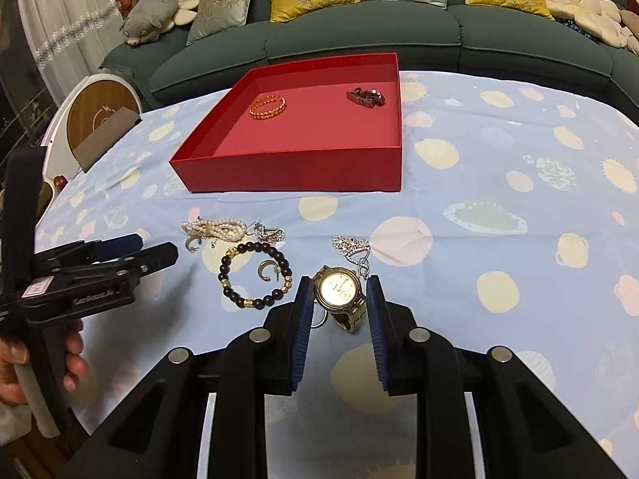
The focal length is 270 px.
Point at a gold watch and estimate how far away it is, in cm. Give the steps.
Position in the image: (339, 293)
Opposite edges: (326, 310), (359, 279)
Apparent size = √((359 − 326)² + (310 − 279)²) = 45 px
Real size ≈ 2.0 cm
Depth = focal length × real size / apparent size = 270 × 2.0 / 45 = 12.0 cm
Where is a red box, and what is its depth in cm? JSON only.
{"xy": [349, 159], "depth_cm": 21.7}
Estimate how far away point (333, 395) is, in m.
0.14
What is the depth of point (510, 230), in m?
0.19
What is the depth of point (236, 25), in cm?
107.3
